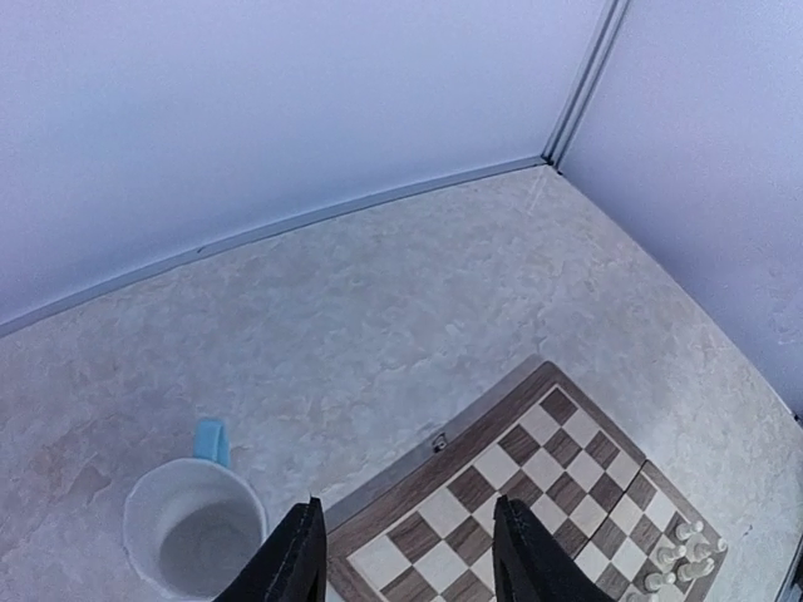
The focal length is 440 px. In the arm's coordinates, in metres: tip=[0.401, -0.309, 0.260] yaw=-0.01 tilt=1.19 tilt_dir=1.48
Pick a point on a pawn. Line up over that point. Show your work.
Pawn: at (684, 529)
Spot straight below the gripper: (343, 591)
Offset right in the image ≈ 0.306 m
Offset up in the image ≈ 0.024 m
Image right, in the arm's axes = (cos(yaw), sin(yaw)) = (cos(-0.01), sin(-0.01)) = (1.000, -0.010)
Image up, in the arm's axes = (-sin(yaw), cos(yaw)) = (0.010, 1.000)
Move = offset right × image right + offset up × image up = 0.306 × (1.000, -0.010) + 0.024 × (0.010, 1.000) = (0.306, 0.021) m
New position = tip + move = (0.401, -0.309) + (0.306, 0.021) = (0.707, -0.288) m
Length of the move = √(0.306² + 0.021²) = 0.307 m
Lined up already (within 0.02 m)? 0.307 ≥ 0.02, so no
